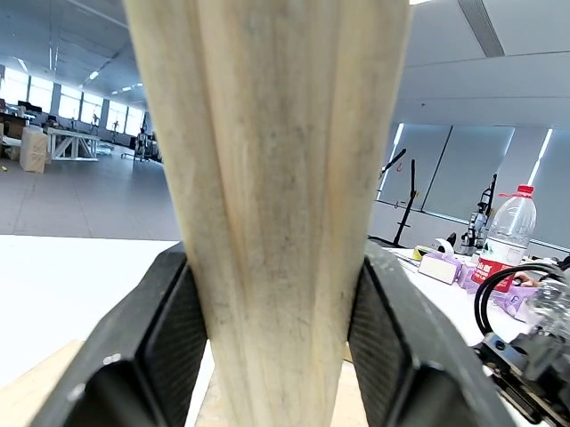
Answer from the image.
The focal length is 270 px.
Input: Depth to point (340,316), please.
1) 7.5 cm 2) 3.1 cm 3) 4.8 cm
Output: 1
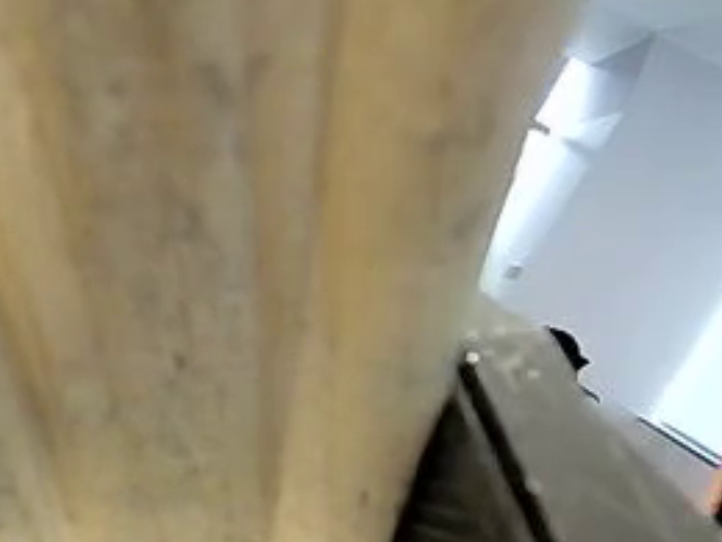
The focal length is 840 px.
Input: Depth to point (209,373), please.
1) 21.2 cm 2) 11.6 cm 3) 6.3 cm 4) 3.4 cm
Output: 3
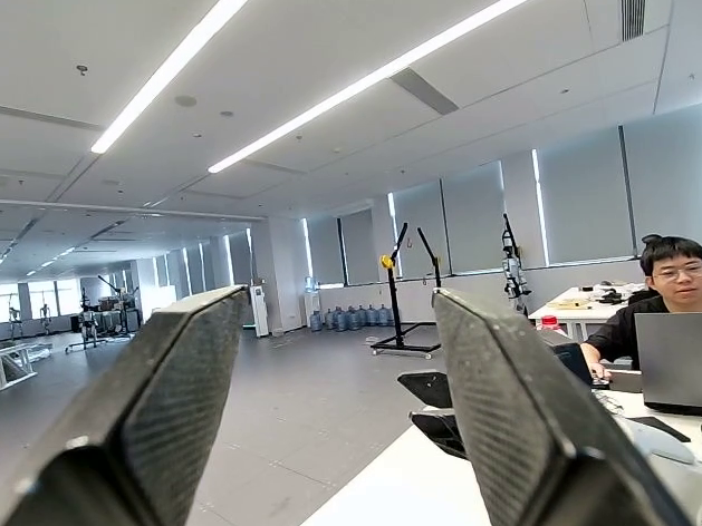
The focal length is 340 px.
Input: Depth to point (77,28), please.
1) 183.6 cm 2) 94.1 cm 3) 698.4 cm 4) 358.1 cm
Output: 1
